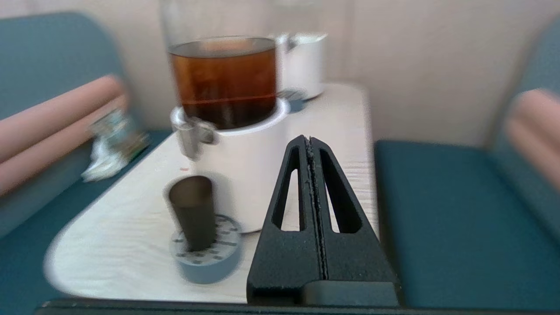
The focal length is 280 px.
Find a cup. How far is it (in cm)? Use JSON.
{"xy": [189, 194], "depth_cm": 47.6}
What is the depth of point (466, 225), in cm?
93.4
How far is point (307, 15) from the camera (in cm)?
121.5
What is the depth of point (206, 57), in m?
0.40
